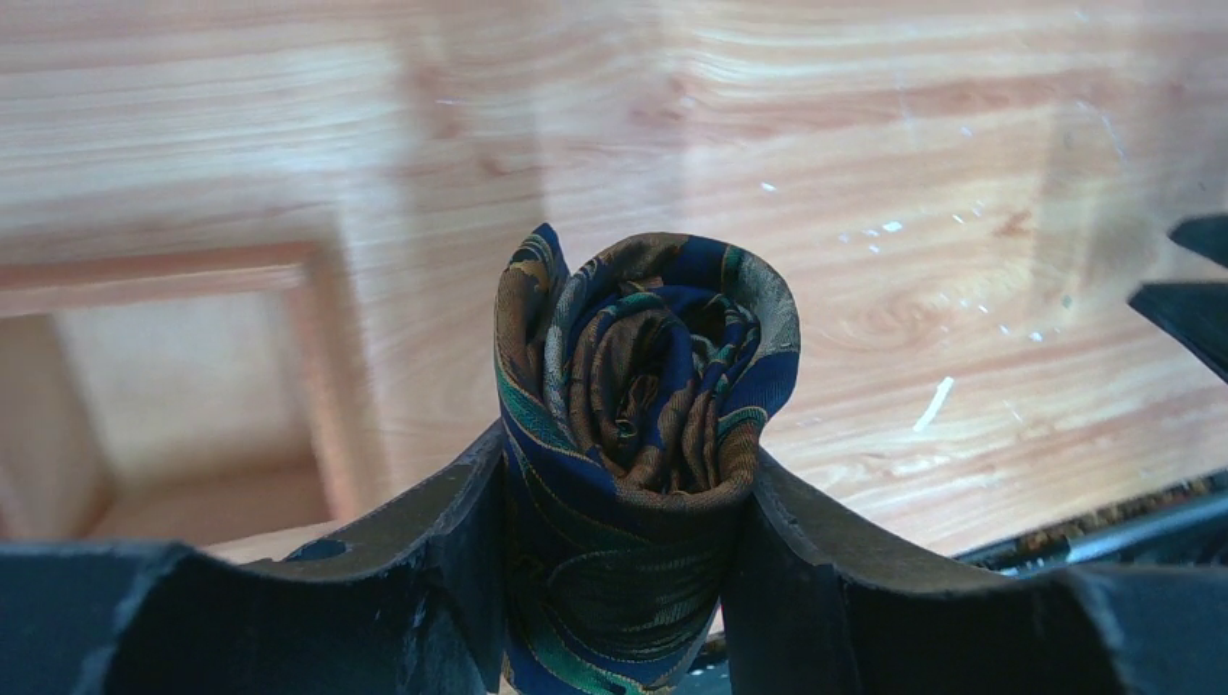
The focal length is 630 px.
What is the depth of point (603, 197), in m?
0.248
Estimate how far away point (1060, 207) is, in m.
0.320
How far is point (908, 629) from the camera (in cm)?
4.9
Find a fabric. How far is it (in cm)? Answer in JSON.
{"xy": [646, 346], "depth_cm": 12.6}
